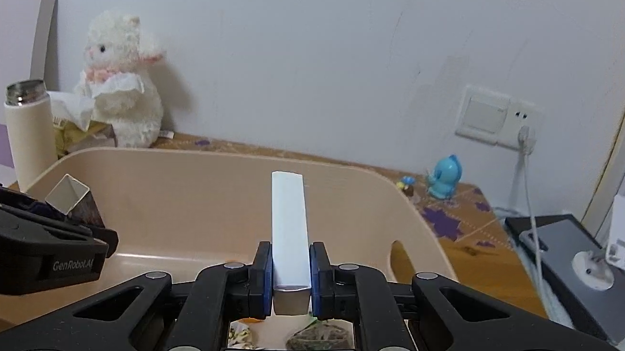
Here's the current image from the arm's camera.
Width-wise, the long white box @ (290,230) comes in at 0.5in.
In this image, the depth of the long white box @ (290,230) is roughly 5.2in.
